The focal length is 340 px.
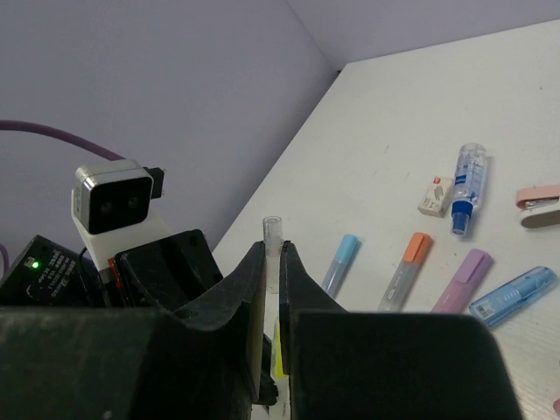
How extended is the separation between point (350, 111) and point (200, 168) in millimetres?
357

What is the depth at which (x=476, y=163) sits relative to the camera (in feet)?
1.42

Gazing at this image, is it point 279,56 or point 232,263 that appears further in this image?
point 279,56

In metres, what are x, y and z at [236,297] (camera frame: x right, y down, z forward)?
(-0.013, 0.023, 0.087)

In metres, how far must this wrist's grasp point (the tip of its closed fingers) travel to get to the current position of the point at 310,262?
0.41

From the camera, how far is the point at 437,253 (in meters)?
0.42

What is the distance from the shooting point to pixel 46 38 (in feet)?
1.94

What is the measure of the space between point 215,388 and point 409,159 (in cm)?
54.2

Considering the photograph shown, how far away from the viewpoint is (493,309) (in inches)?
13.19

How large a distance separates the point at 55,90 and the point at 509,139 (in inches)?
29.09

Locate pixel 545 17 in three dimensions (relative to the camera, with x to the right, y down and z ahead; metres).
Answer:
(0.395, -0.290, 0.521)

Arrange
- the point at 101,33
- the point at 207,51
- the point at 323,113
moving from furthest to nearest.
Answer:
1. the point at 323,113
2. the point at 207,51
3. the point at 101,33

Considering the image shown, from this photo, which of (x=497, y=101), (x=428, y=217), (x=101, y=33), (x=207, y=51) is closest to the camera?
(x=428, y=217)

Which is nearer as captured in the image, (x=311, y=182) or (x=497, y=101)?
(x=497, y=101)

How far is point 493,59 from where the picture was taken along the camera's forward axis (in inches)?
21.69

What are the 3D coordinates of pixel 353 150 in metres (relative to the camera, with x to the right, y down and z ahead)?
(0.125, -0.108, 0.657)

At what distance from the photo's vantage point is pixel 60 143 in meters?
0.63

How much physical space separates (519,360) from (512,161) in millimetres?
240

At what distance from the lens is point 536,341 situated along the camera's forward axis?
0.31 m

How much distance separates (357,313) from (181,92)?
2.562 feet

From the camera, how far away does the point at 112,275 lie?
0.725 feet

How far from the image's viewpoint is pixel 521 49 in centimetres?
52.3

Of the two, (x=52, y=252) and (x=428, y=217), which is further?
(x=428, y=217)

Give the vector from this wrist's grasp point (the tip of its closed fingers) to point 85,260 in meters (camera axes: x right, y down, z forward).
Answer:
(-0.156, 0.023, 0.122)

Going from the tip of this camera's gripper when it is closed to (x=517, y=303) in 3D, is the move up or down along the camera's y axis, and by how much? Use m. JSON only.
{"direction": "down", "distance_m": 0.073}

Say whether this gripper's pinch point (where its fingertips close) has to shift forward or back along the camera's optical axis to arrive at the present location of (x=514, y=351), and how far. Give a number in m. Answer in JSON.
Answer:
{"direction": "forward", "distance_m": 0.166}

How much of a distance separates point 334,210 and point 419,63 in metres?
0.36
